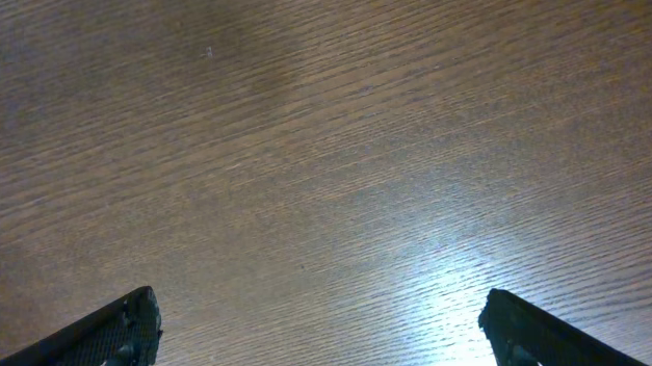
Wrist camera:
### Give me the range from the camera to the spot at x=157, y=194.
Depth: 7.2 in.

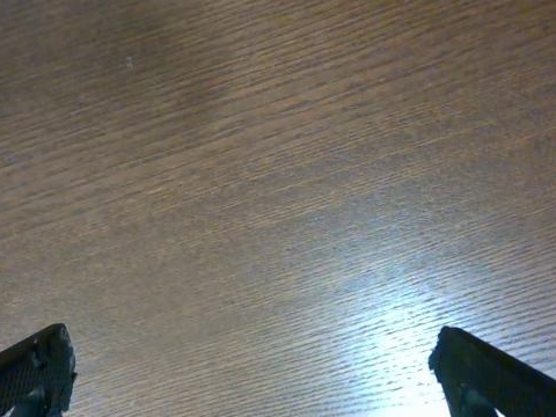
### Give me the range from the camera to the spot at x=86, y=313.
Depth: 7.5 in.

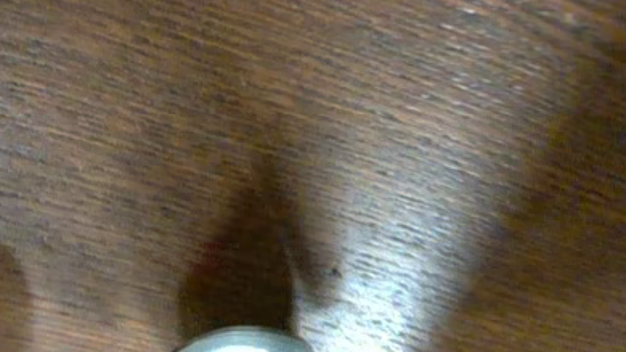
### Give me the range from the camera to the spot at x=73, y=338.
Depth: 3.9 in.

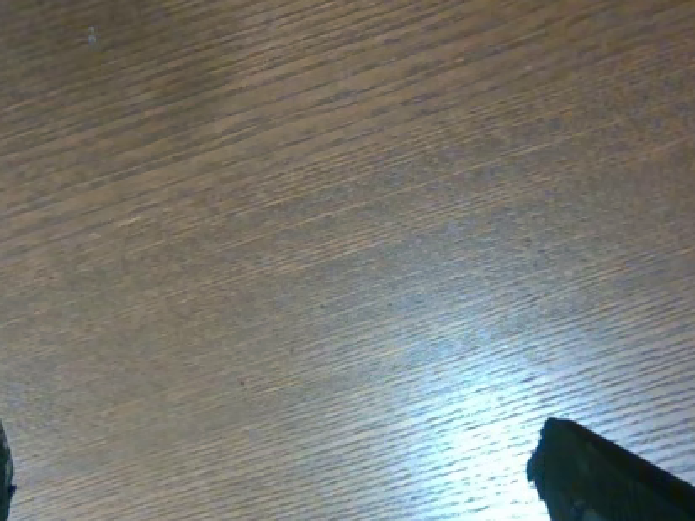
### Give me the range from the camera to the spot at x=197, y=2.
Depth: 6.4 in.

